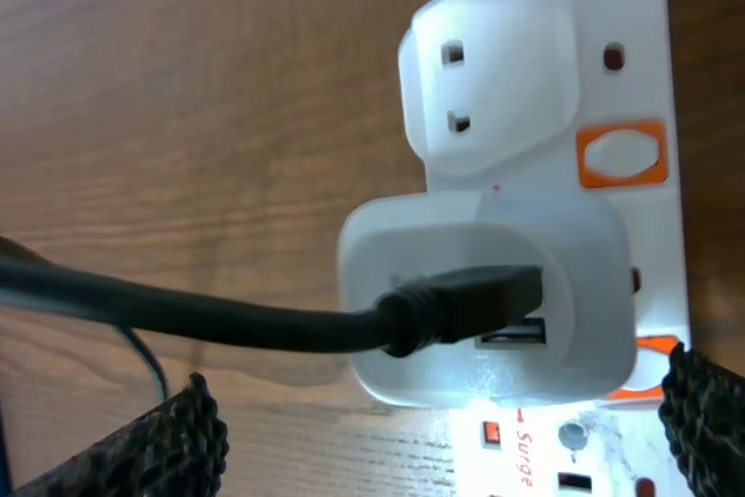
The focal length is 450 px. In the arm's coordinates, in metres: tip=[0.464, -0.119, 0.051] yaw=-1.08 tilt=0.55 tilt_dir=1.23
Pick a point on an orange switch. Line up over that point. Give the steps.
Orange switch: pixel (624, 155)
Going straight down, the gripper lands at: (432, 403)
Offset right in the picture ≈ 0.038 m
Offset up in the picture ≈ 0.057 m
Picture right, in the arm's axes = (cos(yaw), sin(yaw)) = (cos(-1.08), sin(-1.08)) = (0.471, -0.882)
Picture up, in the arm's axes = (-sin(yaw), cos(yaw)) = (0.882, 0.471)
Move = offset right × picture right + offset up × picture up = 0.038 × (0.471, -0.882) + 0.057 × (0.882, 0.471) = (0.068, -0.007) m
Target = tip + move = (0.464, -0.119) + (0.068, -0.007) = (0.532, -0.126) m
Length of the move = √(0.068² + (-0.007)²) = 0.068 m
Lined up before moving (within 0.02 m)? 0.068 ≥ 0.02, so no
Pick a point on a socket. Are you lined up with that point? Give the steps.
Socket: pixel (638, 57)
Going straight down, the gripper lands at: (432, 403)
Offset right in the picture ≈ 0.041 m
Offset up in the picture ≈ 0.079 m
Picture right, in the arm's axes = (cos(yaw), sin(yaw)) = (cos(-1.08), sin(-1.08)) = (0.471, -0.882)
Picture up, in the arm's axes = (-sin(yaw), cos(yaw)) = (0.882, 0.471)
Move = offset right × picture right + offset up × picture up = 0.041 × (0.471, -0.882) + 0.079 × (0.882, 0.471) = (0.089, 0.001) m
Target = tip + move = (0.464, -0.119) + (0.089, 0.001) = (0.553, -0.118) m
Length of the move = √(0.089² + 0.001²) = 0.089 m
Lined up (within 0.02 m)? 0.089 ≥ 0.02, so no
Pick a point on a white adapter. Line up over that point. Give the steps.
White adapter: pixel (541, 235)
Going straight down, the gripper lands at: (432, 403)
Offset right in the picture ≈ 0.023 m
Offset up in the picture ≈ 0.037 m
Picture right, in the arm's axes = (cos(yaw), sin(yaw)) = (cos(-1.08), sin(-1.08)) = (0.471, -0.882)
Picture up, in the arm's axes = (-sin(yaw), cos(yaw)) = (0.882, 0.471)
Move = offset right × picture right + offset up × picture up = 0.023 × (0.471, -0.882) + 0.037 × (0.882, 0.471) = (0.043, -0.003) m
Target = tip + move = (0.464, -0.119) + (0.043, -0.003) = (0.507, -0.122) m
Length of the move = √(0.043² + (-0.003)²) = 0.043 m
Lined up before moving (within 0.02 m)? 0.043 ≥ 0.02, so no
